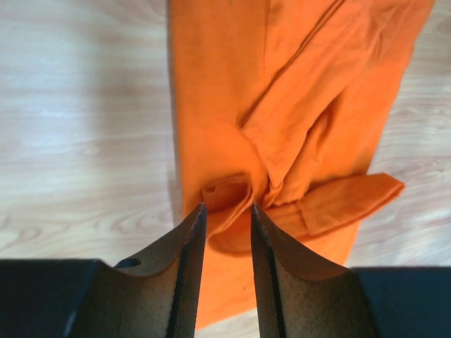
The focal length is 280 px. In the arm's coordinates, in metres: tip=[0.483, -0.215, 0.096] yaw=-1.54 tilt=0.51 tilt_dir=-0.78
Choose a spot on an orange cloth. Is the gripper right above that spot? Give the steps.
Orange cloth: at (287, 84)
Where the gripper would land: (194, 156)
Gap right in the picture: about 0.069 m
Gap up in the picture: about 0.049 m
Picture right, in the arm's axes = (cos(yaw), sin(yaw)) = (cos(-1.54), sin(-1.54)) = (0.031, -1.000)
Picture up, in the arm's axes = (-sin(yaw), cos(yaw)) = (1.000, 0.031)
Move = gap right * picture right + gap up * picture up = 0.069 * (0.031, -1.000) + 0.049 * (1.000, 0.031) = (0.051, -0.067) m
New position = tip + move = (0.483, -0.215) + (0.051, -0.067) = (0.534, -0.282) m
Distance to move = sqrt(0.051^2 + (-0.067)^2) = 0.084 m
Lined up (within 0.02 m)? 0.084 >= 0.02, so no
